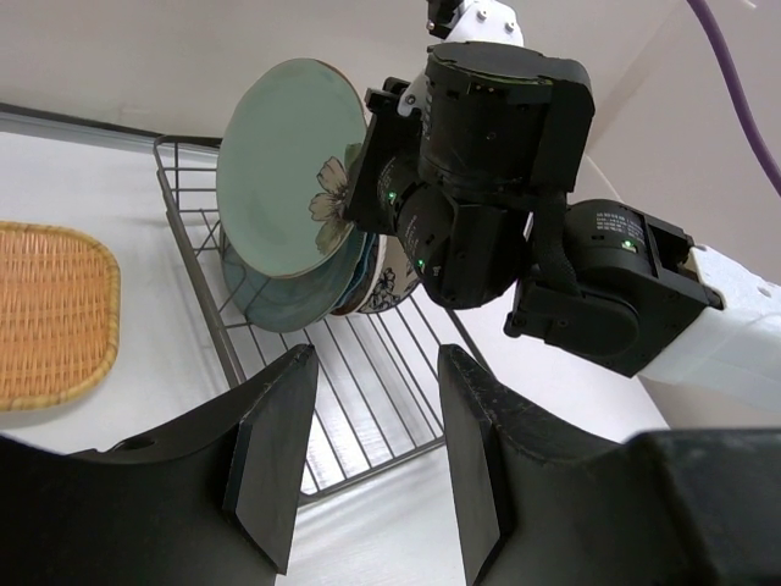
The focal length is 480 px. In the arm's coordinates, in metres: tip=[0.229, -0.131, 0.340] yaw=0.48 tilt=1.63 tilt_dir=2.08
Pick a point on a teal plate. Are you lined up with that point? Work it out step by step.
Teal plate: pixel (281, 305)
Spot straight below the gripper: (206, 581)
Error right in the image ≈ 0.004 m
Error up in the image ≈ 0.236 m
Image right, in the arm's axes = (cos(yaw), sin(yaw)) = (cos(0.48), sin(0.48)) = (0.887, 0.462)
Image up, in the arm's axes = (-sin(yaw), cos(yaw)) = (-0.462, 0.887)
Move = error right × image right + error up × image up = 0.004 × (0.887, 0.462) + 0.236 × (-0.462, 0.887) = (-0.105, 0.211) m
Target = tip + move = (0.229, -0.131) + (-0.105, 0.211) = (0.124, 0.080) m
Length of the move = √((-0.105)² + 0.211²) = 0.236 m
Lined up (within 0.02 m)? 0.236 ≥ 0.02, so no
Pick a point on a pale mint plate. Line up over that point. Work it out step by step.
Pale mint plate: pixel (294, 125)
Spot straight below the gripper: (206, 581)
Error right in the image ≈ -0.038 m, ignoring height (the point only appears right of the landing spot because of the viewpoint)
Error up in the image ≈ 0.328 m
Image right, in the arm's axes = (cos(yaw), sin(yaw)) = (cos(0.48), sin(0.48)) = (0.887, 0.462)
Image up, in the arm's axes = (-sin(yaw), cos(yaw)) = (-0.462, 0.887)
Move = error right × image right + error up × image up = -0.038 × (0.887, 0.462) + 0.328 × (-0.462, 0.887) = (-0.185, 0.273) m
Target = tip + move = (0.229, -0.131) + (-0.185, 0.273) = (0.044, 0.142) m
Length of the move = √((-0.185)² + 0.273²) = 0.330 m
Lined up to begin with (within 0.02 m)? 0.330 ≥ 0.02, so no
